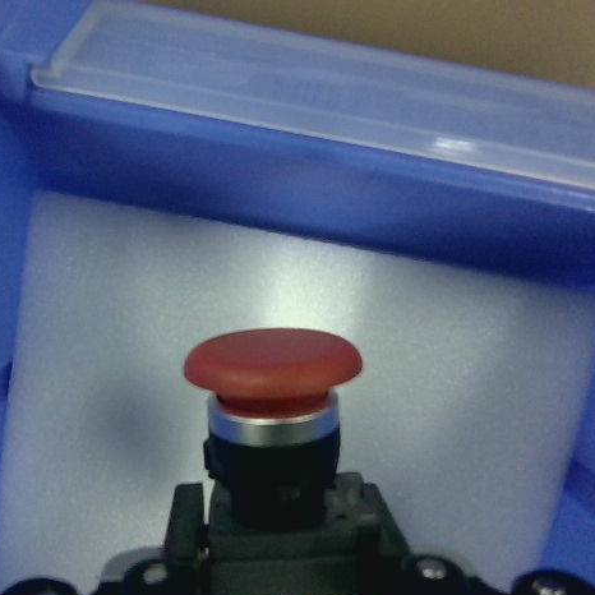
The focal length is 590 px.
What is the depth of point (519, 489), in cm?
19.1
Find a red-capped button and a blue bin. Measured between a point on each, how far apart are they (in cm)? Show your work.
Red-capped button: at (271, 370), depth ~ 13.5 cm
Blue bin: at (498, 173), depth ~ 13.7 cm
Gap across the image ~ 7.0 cm
Depth gap = 13.7 - 13.5 = 0.2 cm
Distance = sqrt(gap across the image**2 + depth gap**2) = sqrt(7.0**2 + 0.2**2) = 7.0 cm
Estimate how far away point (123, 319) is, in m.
0.181
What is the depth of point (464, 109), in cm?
14.6
